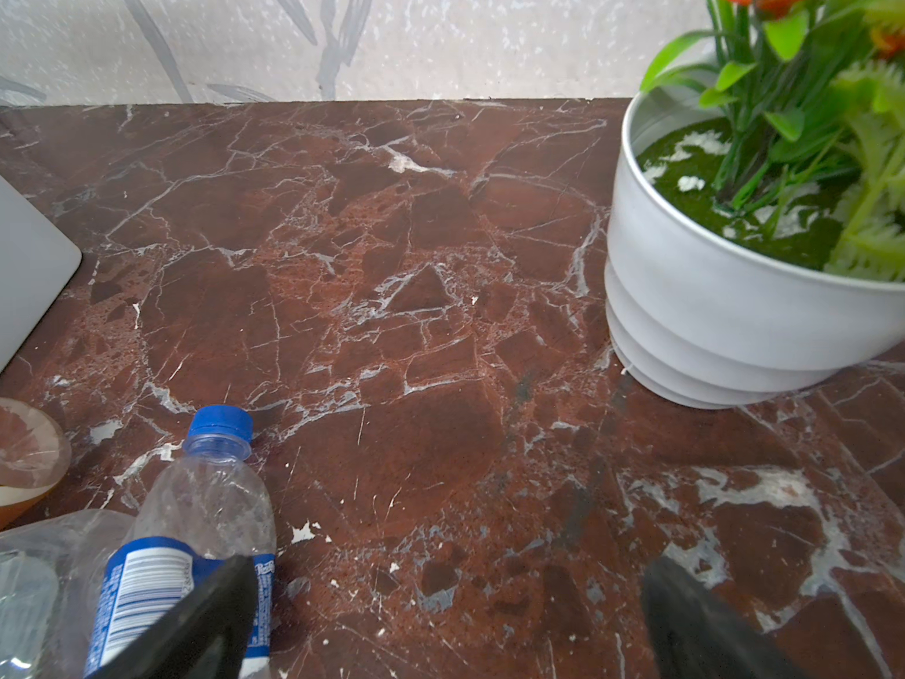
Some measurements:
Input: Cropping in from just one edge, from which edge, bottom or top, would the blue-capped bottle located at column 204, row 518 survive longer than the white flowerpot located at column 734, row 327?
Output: top
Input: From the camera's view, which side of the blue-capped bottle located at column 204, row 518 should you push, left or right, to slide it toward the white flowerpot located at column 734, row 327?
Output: left
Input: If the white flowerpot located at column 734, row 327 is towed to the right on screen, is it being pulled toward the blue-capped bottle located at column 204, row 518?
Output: no
